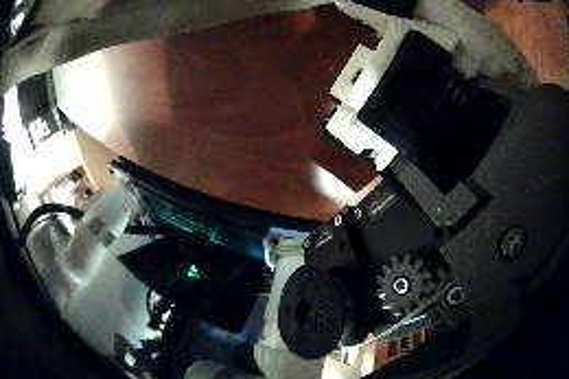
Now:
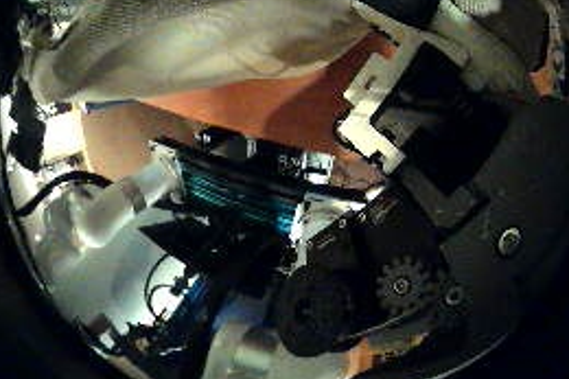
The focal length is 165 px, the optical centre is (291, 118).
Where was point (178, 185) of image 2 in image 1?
[143, 211]
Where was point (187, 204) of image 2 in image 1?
[159, 226]
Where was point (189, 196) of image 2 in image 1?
[158, 218]
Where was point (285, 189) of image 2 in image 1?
[246, 220]
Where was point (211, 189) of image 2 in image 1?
[172, 215]
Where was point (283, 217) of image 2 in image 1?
[252, 246]
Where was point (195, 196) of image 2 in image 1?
[165, 220]
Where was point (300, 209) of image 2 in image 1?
[268, 243]
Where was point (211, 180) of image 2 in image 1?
[168, 207]
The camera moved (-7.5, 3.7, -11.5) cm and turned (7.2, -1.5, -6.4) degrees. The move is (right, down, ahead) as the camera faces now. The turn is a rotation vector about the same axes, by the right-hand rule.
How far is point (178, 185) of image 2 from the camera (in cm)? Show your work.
Match in image 1: (143, 211)
Lens distortion: too large to triangulate
Depth by eye ≈ 39.1 cm
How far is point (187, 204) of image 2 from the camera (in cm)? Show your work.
Match in image 1: (159, 226)
Lens distortion: too large to triangulate
Depth by eye ≈ 41.2 cm
